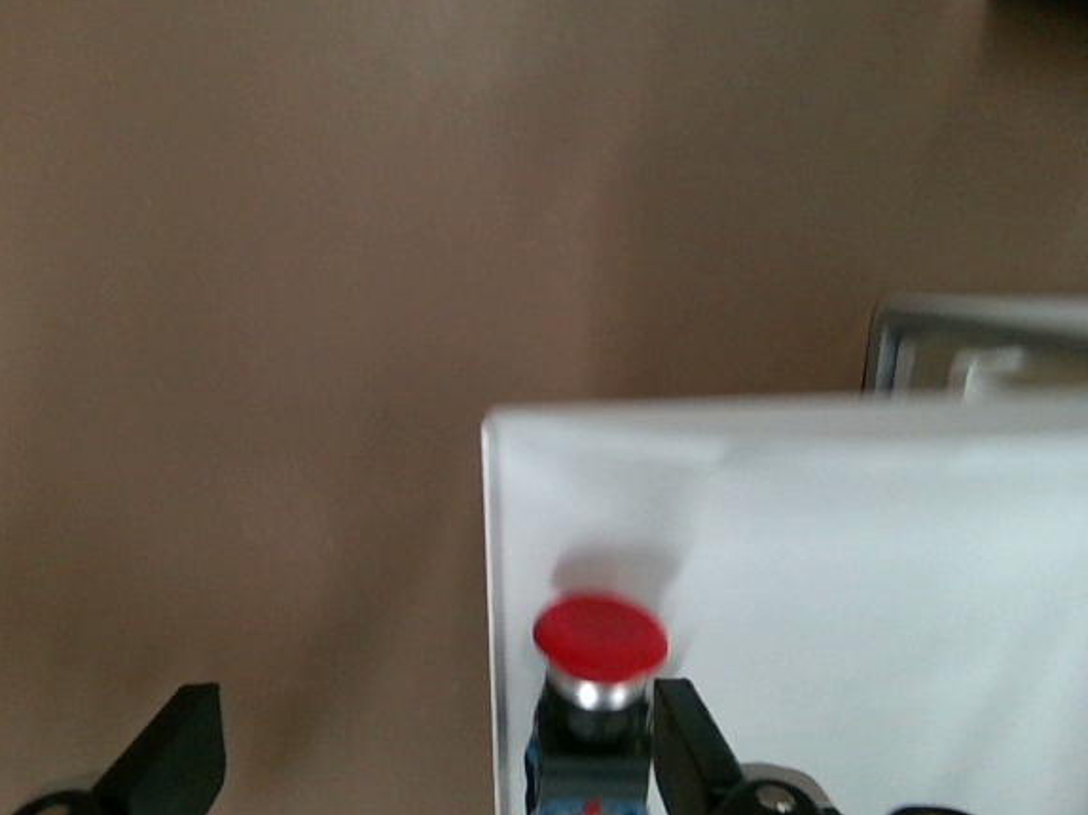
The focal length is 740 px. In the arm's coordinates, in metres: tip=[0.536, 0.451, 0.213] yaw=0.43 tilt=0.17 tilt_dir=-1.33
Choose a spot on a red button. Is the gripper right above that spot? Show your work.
Red button: pixel (599, 635)
Where the gripper would land: (473, 423)
Error right in the image ≈ 0.043 m
Error up in the image ≈ -0.021 m
Image right, in the arm's axes = (cos(yaw), sin(yaw)) = (cos(0.43), sin(0.43)) = (0.909, 0.417)
Image up, in the arm's axes = (-sin(yaw), cos(yaw)) = (-0.417, 0.909)
Move = error right × image right + error up × image up = 0.043 × (0.909, 0.417) + (-0.021) × (-0.417, 0.909) = (0.048, -0.001) m
New position = tip + move = (0.536, 0.451) + (0.048, -0.001) = (0.584, 0.450) m
Length of the move = √(0.048² + (-0.001)²) = 0.048 m
Lined up (within 0.02 m)? 0.048 ≥ 0.02, so no
